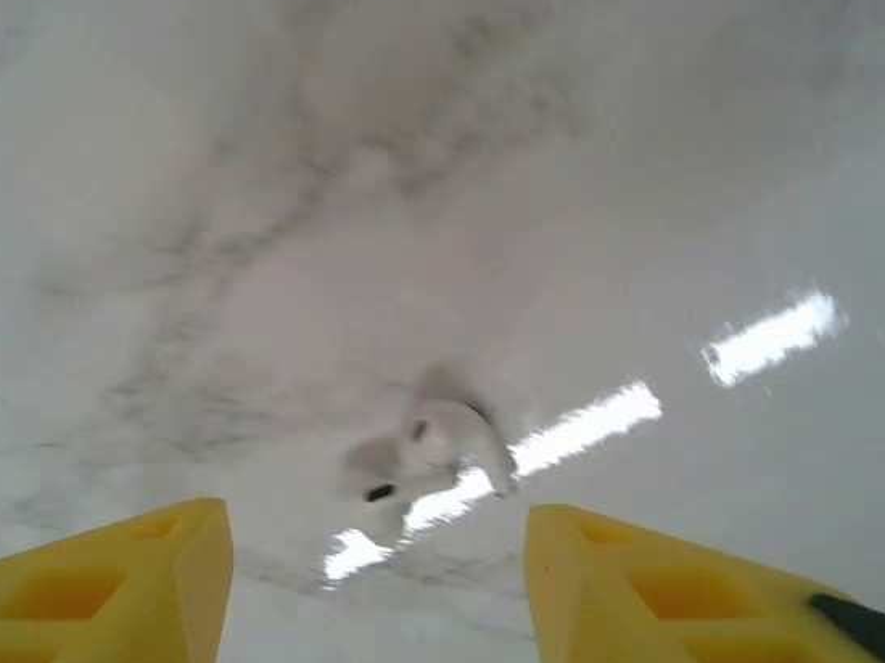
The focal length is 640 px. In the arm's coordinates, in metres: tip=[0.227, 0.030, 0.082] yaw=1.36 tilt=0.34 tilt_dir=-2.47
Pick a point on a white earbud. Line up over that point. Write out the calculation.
White earbud: at (444, 432)
Where the gripper would land: (456, 360)
Offset right in the image ≈ -0.003 m
Offset up in the image ≈ -0.020 m
Image right, in the arm's axes = (cos(yaw), sin(yaw)) = (cos(1.36), sin(1.36)) = (0.209, 0.978)
Image up, in the arm's axes = (-sin(yaw), cos(yaw)) = (-0.978, 0.209)
Move = offset right × image right + offset up × image up = -0.003 × (0.209, 0.978) + (-0.020) × (-0.978, 0.209) = (0.019, -0.007) m
Target = tip + move = (0.227, 0.030) + (0.019, -0.007) = (0.246, 0.023) m
Length of the move = √(0.019² + (-0.007)²) = 0.02025 m
Lined up to begin with (within 0.02 m)? 0.02025 ≥ 0.02, so no
